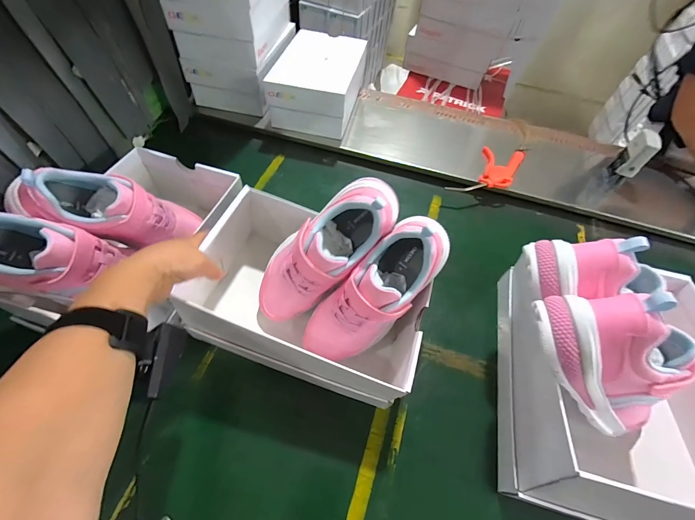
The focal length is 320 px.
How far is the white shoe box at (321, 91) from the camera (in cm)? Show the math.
Edges: (322, 32), (302, 133)
Actual size parallel to the image plane ≈ 23.8 cm
Size in the image = √((322 - 302)² + (133 - 32)²) = 103 px
Depth = focal length × actual size / size in the image = 320 × 23.8 / 103 = 73.9 cm
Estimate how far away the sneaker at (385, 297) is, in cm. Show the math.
Edges: (440, 225), (315, 354)
Actual size parallel to the image plane ≈ 22.1 cm
Size in the image = √((440 - 315)² + (354 - 225)²) = 180 px
Depth = focal length × actual size / size in the image = 320 × 22.1 / 180 = 39.3 cm
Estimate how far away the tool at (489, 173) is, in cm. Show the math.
Edges: (444, 188), (526, 149)
Actual size parallel to the image plane ≈ 19.1 cm
Size in the image = √((526 - 444)² + (188 - 149)²) = 91 px
Depth = focal length × actual size / size in the image = 320 × 19.1 / 91 = 67.2 cm
